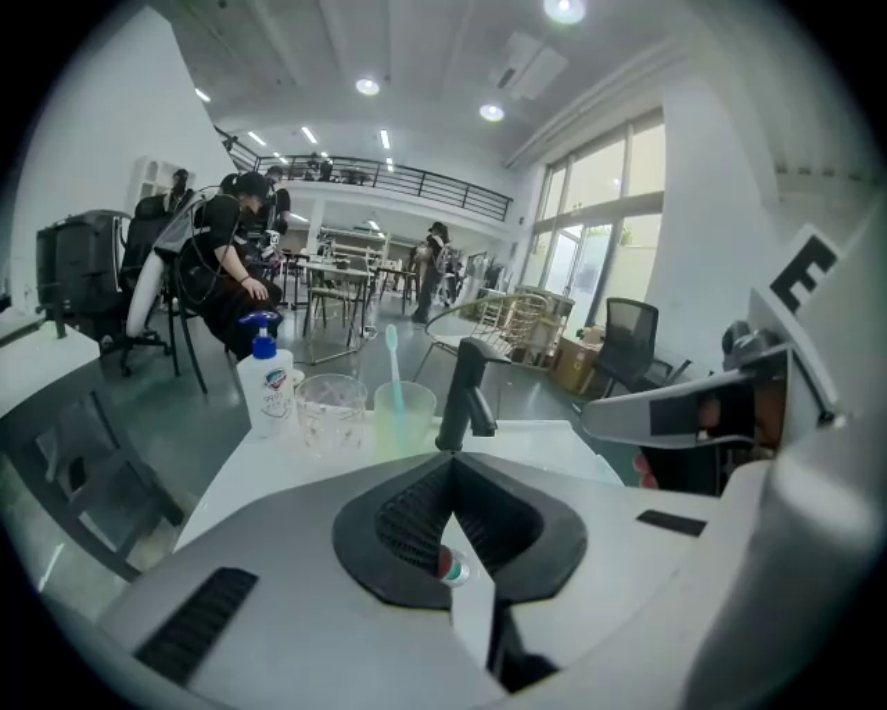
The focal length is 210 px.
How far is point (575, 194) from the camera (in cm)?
324.6
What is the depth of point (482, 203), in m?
5.107
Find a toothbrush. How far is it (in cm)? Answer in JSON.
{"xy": [391, 339], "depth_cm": 27.0}
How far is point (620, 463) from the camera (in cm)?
102.0
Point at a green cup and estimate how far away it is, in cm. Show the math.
Position in the image: (404, 418)
Edge pixels: (374, 421), (431, 421)
Apparent size = 431 − 374 = 57 px
True size ≈ 7.1 cm
Distance = focal length × true size ÷ apparent size = 210 × 7.1 ÷ 57 = 26.2 cm
